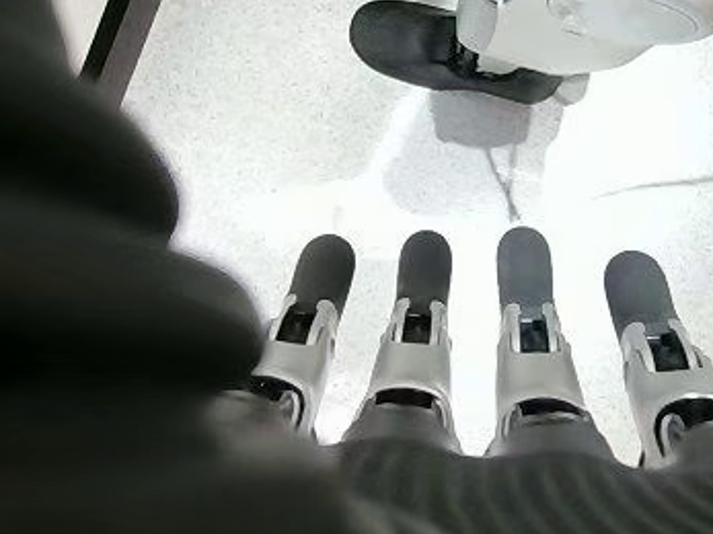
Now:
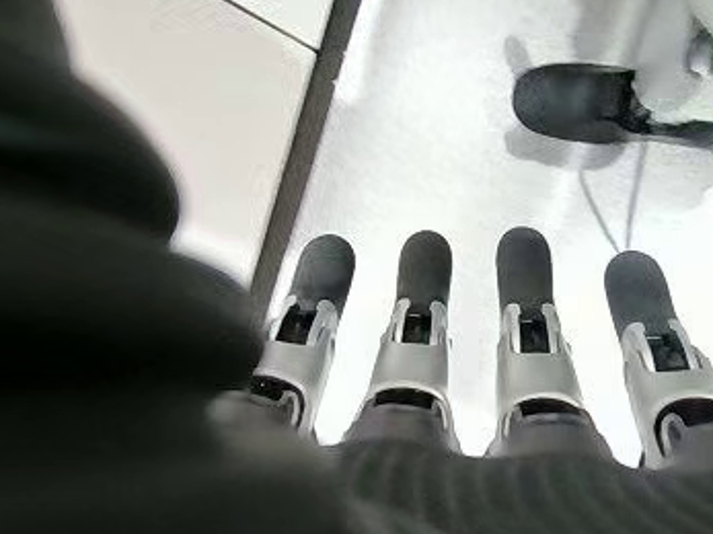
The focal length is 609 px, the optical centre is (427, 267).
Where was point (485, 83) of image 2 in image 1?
[321, 12]
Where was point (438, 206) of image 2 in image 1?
[266, 137]
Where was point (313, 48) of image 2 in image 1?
out of view
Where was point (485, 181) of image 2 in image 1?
[317, 116]
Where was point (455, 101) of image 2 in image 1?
[290, 28]
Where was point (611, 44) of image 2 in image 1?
out of view
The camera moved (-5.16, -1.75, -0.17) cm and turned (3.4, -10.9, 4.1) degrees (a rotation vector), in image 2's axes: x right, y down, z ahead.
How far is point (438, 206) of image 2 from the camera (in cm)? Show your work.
Same point in image 1: (266, 137)
Lens distortion: small
Corrected for the turn = (266, 137) rotated by (-3.4, 10.9, -4.1) degrees = (379, 185)
Parallax in x = 379 - 438 = -59 px
Pixels from centre = 379 - 427 = -48 px
Depth = (focal length * move right - pixels from centre * move ahead) / parallax = (609 * (-5.16) - (-48) * (-0.17)) / (-59) = (-3142.44 - 8.16) / (-59) = -3150.6 / (-59) = 53.4 cm
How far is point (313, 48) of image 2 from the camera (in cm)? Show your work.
Same point in image 1: out of view, so can't triangulate
Estimated depth ~ 48.8 cm
